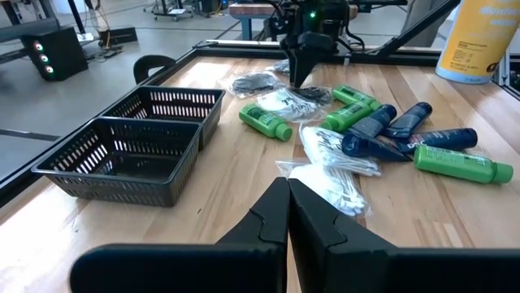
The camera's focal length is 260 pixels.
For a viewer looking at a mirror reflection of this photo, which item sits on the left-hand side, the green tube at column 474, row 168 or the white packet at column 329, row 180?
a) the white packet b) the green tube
b) the green tube
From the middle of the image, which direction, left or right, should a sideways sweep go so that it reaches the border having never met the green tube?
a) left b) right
a) left
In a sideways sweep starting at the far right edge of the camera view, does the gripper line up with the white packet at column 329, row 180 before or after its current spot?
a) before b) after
a) before
